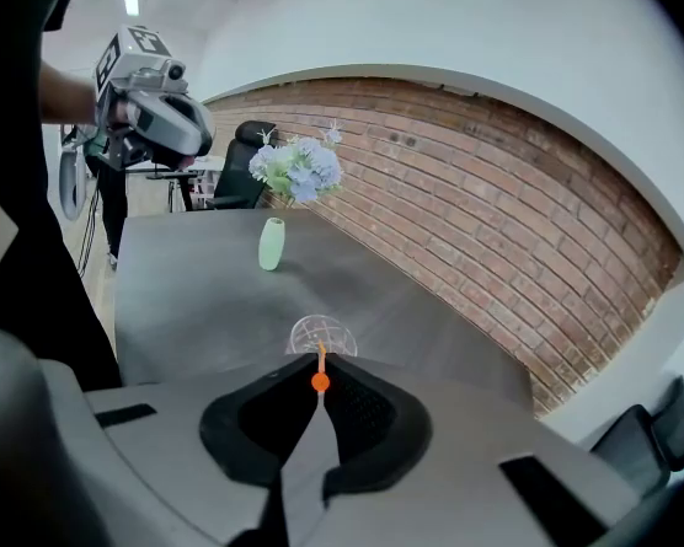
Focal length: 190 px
Operator: Compute the depth of the brick wall seen at (487, 208) in camera coordinates.
Robot: 0.491 m.
Operator: ok so the pale green vase seen at (272, 245) and the dark desk seen at (203, 307), which one is further away from the camera in this shot
Robot: The pale green vase.
Operator: Of the point at (175, 121) and the point at (351, 137), which lies nearer to the camera?
Robot: The point at (175, 121).
